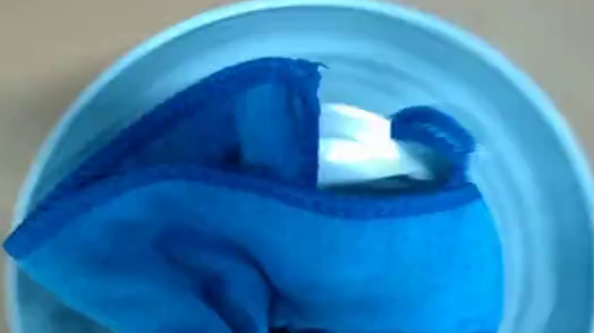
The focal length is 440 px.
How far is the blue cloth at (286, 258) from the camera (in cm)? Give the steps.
Real size ~ 12.8 cm
Opposite edges: (95, 319), (480, 198)
Apparent size = sqrt((480 - 95)**2 + (319 - 198)**2) = 404 px
Depth = focal length * real size / apparent size = 440 * 12.8 / 404 = 13.9 cm
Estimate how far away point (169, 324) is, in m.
0.12
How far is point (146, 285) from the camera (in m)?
0.13
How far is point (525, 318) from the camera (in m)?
0.16
